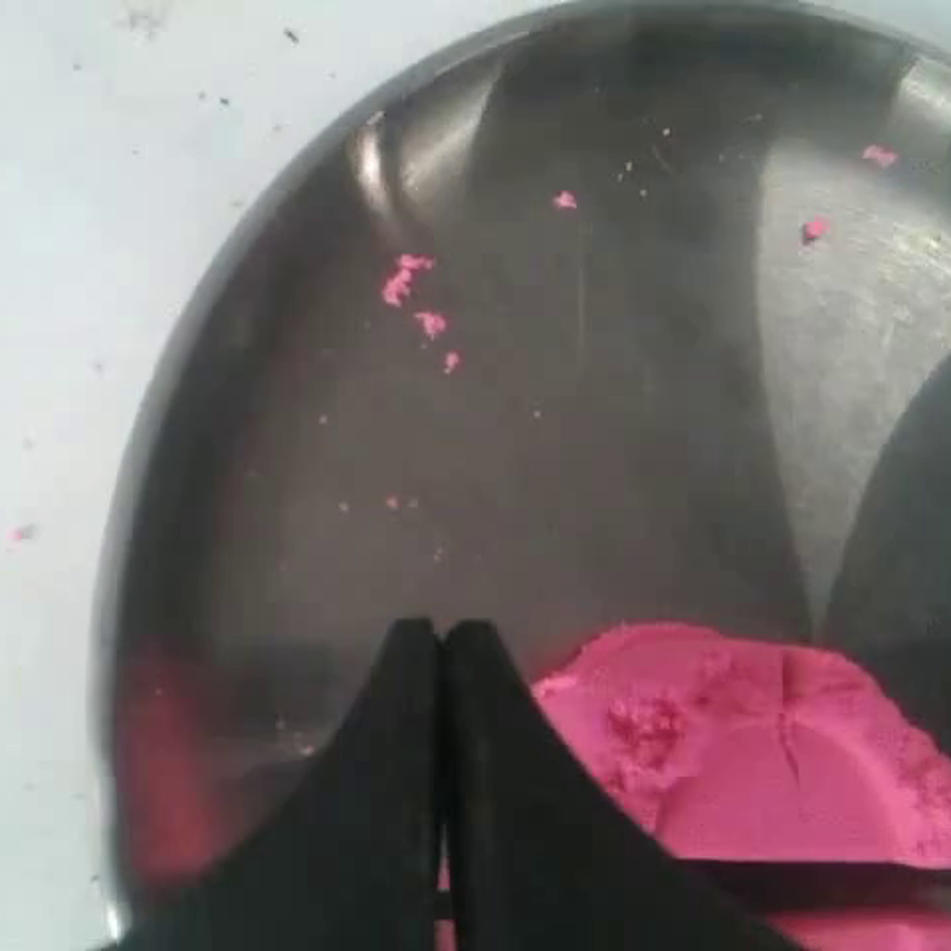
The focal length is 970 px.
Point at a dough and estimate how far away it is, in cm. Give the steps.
Pixel: (751, 743)
Edge pixels: (761, 863), (768, 643)
Size in the image = √((768 − 761)² + (863 − 643)²) = 220 px
Physical size ≈ 3.1 cm
Depth = focal length × physical size / size in the image = 970 × 3.1 / 220 = 13.7 cm
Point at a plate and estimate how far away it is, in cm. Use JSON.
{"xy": [276, 357], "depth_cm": 17.2}
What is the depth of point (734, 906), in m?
0.065
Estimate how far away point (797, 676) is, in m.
0.150
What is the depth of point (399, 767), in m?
0.083
